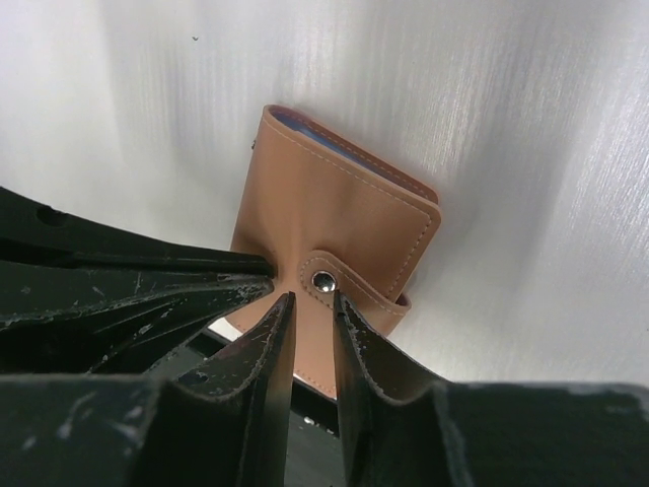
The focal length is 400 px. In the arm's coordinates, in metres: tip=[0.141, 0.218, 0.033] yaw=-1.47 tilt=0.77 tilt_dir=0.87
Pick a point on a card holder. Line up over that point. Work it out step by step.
Card holder: pixel (339, 220)
Spot straight below the gripper: (324, 294)
Gap right in the image ≈ 0.005 m
Gap up in the image ≈ 0.030 m
Image right, in the arm's axes = (cos(yaw), sin(yaw)) = (cos(-1.47), sin(-1.47)) = (0.101, -0.995)
Image up, in the arm's axes = (-sin(yaw), cos(yaw)) = (0.995, 0.101)
Move = gap right × image right + gap up × image up = 0.005 × (0.101, -0.995) + 0.030 × (0.995, 0.101) = (0.030, -0.002) m
Target = tip + move = (0.141, 0.218) + (0.030, -0.002) = (0.171, 0.216) m
Length of the move = √(0.030² + (-0.002)²) = 0.030 m
Already lined up (within 0.02 m)? 0.030 ≥ 0.02, so no
